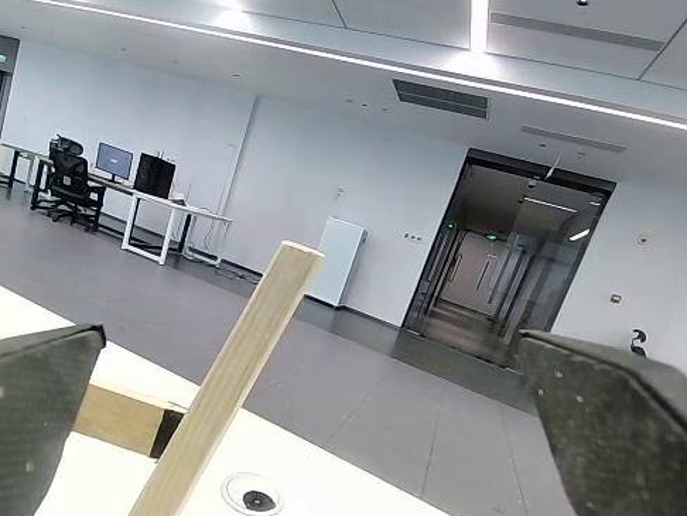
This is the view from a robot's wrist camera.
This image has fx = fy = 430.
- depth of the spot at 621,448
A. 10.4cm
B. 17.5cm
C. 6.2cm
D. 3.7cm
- C. 6.2cm
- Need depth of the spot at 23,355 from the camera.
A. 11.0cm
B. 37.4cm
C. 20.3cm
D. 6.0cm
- D. 6.0cm
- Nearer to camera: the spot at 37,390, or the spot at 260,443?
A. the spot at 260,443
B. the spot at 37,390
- B. the spot at 37,390
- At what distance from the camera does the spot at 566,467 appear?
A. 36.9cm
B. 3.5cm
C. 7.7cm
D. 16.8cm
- C. 7.7cm
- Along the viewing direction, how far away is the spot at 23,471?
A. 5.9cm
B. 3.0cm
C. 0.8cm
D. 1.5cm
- A. 5.9cm
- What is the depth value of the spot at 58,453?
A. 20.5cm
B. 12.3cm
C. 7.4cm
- C. 7.4cm
